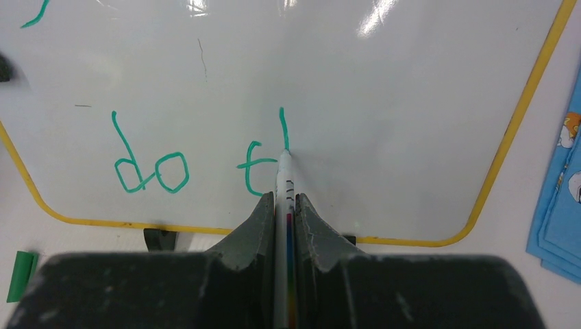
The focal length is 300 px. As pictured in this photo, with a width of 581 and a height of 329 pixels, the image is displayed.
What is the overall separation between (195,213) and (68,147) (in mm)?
104

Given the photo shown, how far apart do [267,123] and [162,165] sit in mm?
87

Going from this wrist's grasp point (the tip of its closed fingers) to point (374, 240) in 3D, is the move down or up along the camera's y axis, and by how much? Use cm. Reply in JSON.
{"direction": "down", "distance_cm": 4.3}

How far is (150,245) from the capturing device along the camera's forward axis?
0.786 ft

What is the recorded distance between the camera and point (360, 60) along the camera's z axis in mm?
167

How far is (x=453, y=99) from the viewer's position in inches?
6.85

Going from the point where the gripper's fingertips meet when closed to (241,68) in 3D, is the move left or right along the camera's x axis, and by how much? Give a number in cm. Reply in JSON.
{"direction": "left", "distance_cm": 2.7}

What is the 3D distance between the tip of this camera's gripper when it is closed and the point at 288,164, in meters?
0.043

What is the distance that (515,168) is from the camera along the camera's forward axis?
28.3cm

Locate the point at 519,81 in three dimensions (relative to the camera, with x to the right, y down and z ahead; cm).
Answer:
(13.1, -4.8, 16.6)

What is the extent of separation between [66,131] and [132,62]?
0.262 ft

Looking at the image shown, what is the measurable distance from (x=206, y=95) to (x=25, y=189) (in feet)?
0.793

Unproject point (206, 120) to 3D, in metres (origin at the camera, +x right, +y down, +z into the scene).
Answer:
(-0.055, -0.029, 0.195)

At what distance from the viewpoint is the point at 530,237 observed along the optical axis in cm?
25.7

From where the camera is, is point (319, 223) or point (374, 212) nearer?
point (319, 223)

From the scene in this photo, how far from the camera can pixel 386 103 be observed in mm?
178

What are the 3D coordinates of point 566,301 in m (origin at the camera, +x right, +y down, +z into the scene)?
(0.226, 0.111, 0.240)

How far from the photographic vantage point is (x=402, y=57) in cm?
16.4

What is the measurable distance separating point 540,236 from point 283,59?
0.879 ft

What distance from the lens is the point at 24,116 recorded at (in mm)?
206

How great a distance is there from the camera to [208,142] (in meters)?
0.203

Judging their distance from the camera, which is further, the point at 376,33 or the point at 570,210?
the point at 570,210

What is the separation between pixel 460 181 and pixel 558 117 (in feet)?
0.647

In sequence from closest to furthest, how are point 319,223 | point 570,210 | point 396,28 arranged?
1. point 319,223
2. point 396,28
3. point 570,210

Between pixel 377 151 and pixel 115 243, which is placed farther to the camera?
pixel 115 243

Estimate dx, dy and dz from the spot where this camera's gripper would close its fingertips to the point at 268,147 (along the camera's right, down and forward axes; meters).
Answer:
(-0.013, -0.029, 0.051)

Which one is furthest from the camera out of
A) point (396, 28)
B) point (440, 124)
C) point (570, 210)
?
point (570, 210)
